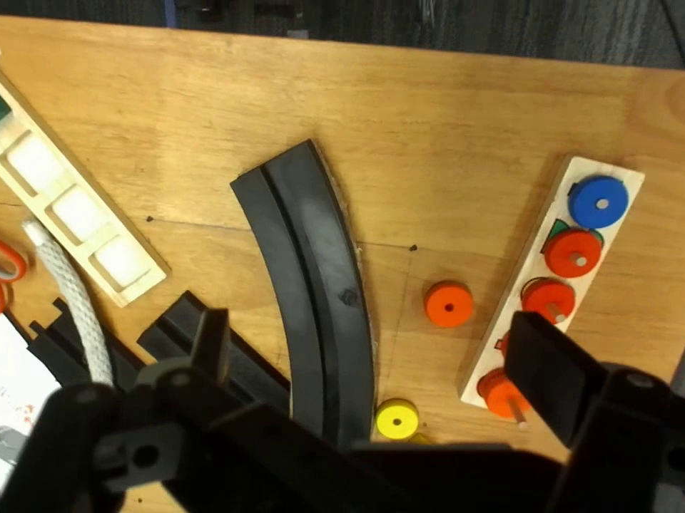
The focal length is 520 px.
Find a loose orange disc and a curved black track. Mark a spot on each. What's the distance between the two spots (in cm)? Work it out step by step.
Loose orange disc: at (448, 304), depth ≈ 42.3 cm
Curved black track: at (313, 285), depth ≈ 39.3 cm
Gap in the image plane ≈ 11.3 cm
Depth gap = 42.3 - 39.3 = 3.0 cm
Total distance = √(gap in the image plane² + depth gap²) = √(11.3² + 3.0²) = 11.7 cm
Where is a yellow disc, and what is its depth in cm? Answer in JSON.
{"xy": [396, 418], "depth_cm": 46.0}
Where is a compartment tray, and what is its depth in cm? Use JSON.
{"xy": [48, 178], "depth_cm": 42.1}
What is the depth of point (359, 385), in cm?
40.5
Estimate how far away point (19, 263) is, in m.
0.44
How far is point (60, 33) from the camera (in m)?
0.39
